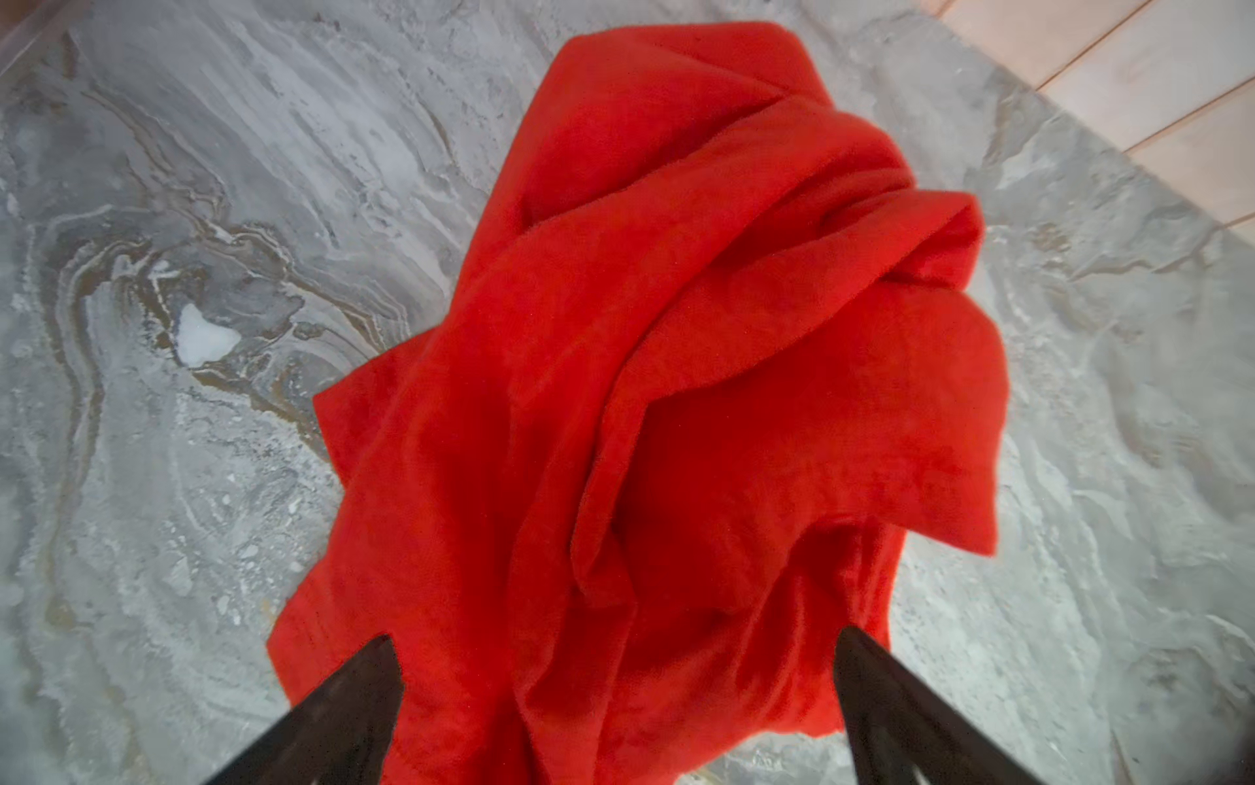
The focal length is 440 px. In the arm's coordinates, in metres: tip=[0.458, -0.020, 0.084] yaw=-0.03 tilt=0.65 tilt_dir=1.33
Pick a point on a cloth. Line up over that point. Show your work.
Cloth: at (642, 467)
Spot straight below the gripper: (601, 633)
Offset right in the image ≈ 0.009 m
Offset up in the image ≈ 0.038 m
Image right, in the arm's axes = (cos(yaw), sin(yaw)) = (cos(-0.03), sin(-0.03)) = (1.000, -0.030)
Image up, in the arm's axes = (-sin(yaw), cos(yaw)) = (0.030, 1.000)
Move = offset right × image right + offset up × image up = 0.009 × (1.000, -0.030) + 0.038 × (0.030, 1.000) = (0.010, 0.038) m
New position = tip + move = (0.458, -0.020) + (0.010, 0.038) = (0.468, 0.018) m
Distance to move = √(0.010² + 0.038²) = 0.039 m
Lined up to begin with (within 0.02 m)? 0.039 ≥ 0.02, so no
